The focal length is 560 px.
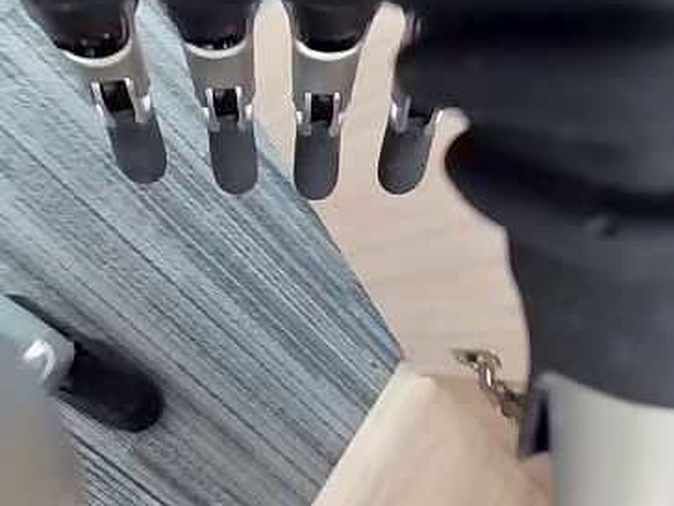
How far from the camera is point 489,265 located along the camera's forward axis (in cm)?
51.0

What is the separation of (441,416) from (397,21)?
45.2 centimetres

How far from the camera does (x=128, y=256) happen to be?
1.890 feet

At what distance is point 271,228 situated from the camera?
672 mm

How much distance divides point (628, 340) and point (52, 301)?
0.569m

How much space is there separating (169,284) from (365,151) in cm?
25.3

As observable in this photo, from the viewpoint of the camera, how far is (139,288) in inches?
22.75

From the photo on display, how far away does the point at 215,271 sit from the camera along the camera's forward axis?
2.058ft

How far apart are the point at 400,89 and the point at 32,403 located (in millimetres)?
121

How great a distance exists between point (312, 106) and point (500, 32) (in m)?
0.110

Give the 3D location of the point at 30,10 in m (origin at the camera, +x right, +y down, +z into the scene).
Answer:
(-0.047, -0.037, 0.086)

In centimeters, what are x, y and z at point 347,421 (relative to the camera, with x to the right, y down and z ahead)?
(1.3, 21.2, 69.5)

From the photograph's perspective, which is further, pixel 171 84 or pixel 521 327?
pixel 171 84

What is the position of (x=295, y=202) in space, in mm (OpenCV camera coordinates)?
(-52, -61, 695)

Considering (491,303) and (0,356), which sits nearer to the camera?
(0,356)

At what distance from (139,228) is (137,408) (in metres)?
0.188

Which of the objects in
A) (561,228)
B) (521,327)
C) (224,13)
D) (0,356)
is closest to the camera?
(561,228)

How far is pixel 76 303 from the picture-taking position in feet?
1.776

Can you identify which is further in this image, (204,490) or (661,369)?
(204,490)

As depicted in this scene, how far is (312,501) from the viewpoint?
0.655 m

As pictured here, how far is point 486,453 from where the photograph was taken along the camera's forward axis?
2.309 feet

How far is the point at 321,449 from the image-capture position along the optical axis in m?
0.672

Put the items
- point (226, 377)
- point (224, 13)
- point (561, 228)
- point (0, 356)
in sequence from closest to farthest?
point (561, 228), point (224, 13), point (0, 356), point (226, 377)
